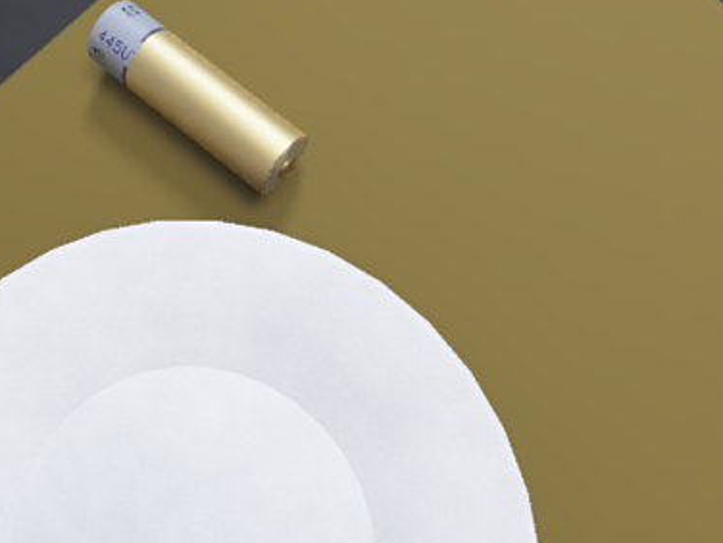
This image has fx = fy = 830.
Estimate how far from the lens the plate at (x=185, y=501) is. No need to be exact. about 9 in
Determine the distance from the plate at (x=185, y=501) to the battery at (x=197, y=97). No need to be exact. about 5 in
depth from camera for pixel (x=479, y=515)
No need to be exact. about 9 in
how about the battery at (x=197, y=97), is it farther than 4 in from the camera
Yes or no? yes
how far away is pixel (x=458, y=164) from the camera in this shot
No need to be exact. about 10 in
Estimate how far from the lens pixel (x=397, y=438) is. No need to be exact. about 9 in
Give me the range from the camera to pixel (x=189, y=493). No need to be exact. about 9 in
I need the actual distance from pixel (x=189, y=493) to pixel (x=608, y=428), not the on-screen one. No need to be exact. about 5 in
